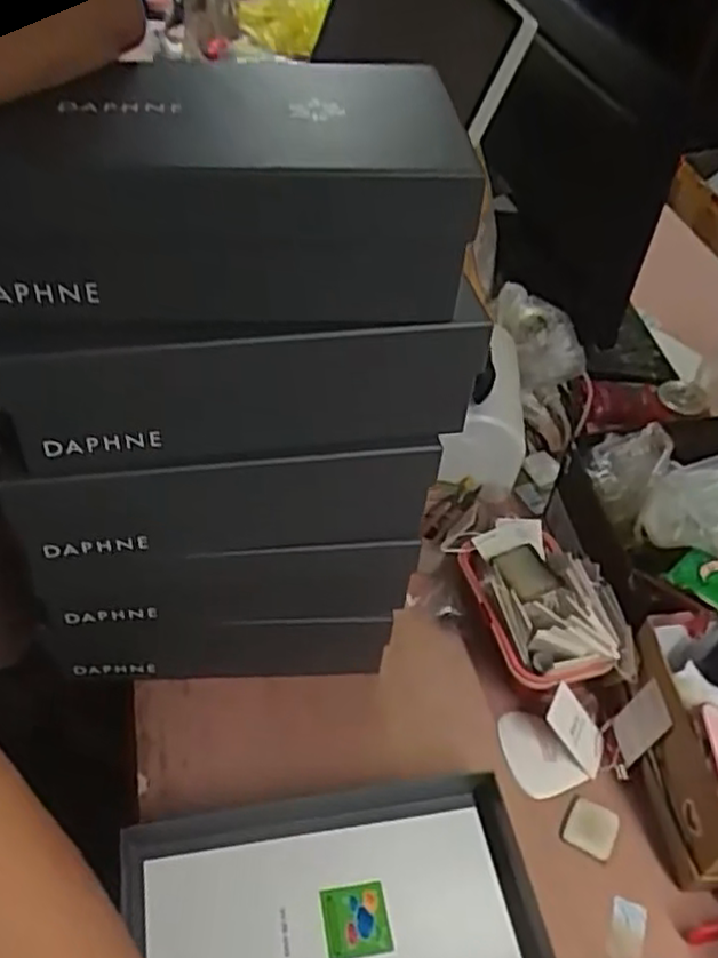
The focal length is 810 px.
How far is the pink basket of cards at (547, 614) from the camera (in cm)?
75.4
